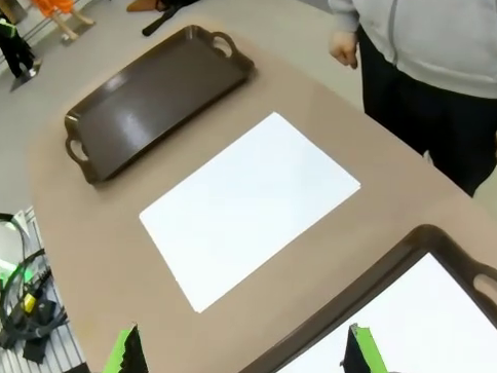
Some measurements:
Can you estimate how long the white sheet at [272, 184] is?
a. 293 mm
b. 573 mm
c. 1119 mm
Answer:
a.
